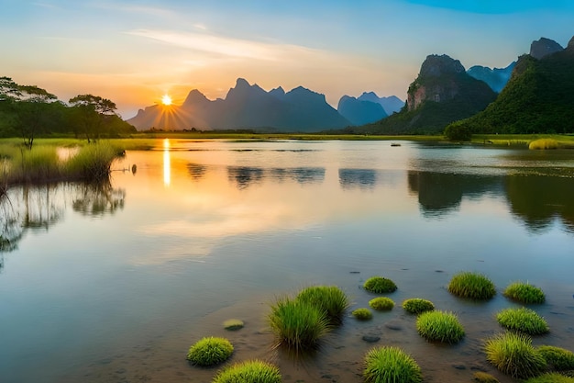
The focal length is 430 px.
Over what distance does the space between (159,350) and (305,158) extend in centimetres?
6805

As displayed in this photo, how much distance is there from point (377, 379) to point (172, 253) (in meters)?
11.9

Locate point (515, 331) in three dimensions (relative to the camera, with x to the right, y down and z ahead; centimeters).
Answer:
(560, 341, 1059)

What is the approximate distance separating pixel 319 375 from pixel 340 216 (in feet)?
58.9

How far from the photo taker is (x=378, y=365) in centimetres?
853

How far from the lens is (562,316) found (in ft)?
37.7

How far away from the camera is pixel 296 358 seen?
9500 millimetres

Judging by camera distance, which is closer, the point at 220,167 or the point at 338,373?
the point at 338,373

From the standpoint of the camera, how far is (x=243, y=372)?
830cm

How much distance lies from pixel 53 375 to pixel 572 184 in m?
44.2

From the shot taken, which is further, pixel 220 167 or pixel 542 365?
pixel 220 167

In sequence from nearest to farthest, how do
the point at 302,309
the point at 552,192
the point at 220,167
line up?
1. the point at 302,309
2. the point at 552,192
3. the point at 220,167

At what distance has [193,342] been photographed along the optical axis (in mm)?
10234

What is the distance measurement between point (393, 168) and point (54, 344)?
168 feet

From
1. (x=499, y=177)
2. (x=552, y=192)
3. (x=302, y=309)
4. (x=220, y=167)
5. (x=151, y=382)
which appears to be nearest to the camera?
(x=151, y=382)

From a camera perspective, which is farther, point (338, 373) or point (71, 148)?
point (71, 148)

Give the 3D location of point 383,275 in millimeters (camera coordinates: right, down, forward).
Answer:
(3423, 2953, 15328)

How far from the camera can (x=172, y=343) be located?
1014cm

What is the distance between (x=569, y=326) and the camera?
10.9m

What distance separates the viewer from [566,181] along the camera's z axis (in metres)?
41.8

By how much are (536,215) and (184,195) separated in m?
25.0

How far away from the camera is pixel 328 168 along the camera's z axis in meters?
57.9

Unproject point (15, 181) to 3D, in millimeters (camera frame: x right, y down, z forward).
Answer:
(-22753, -844, 36250)
